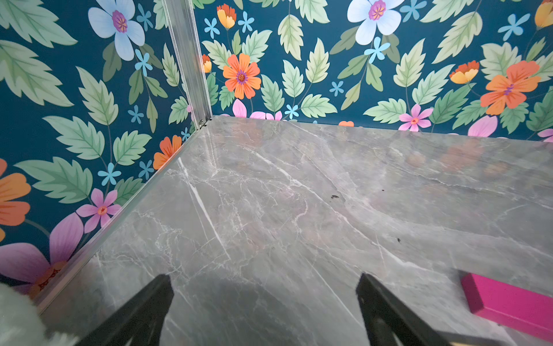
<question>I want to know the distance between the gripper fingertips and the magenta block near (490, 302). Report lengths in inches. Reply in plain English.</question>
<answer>Approximately 7.6 inches.</answer>
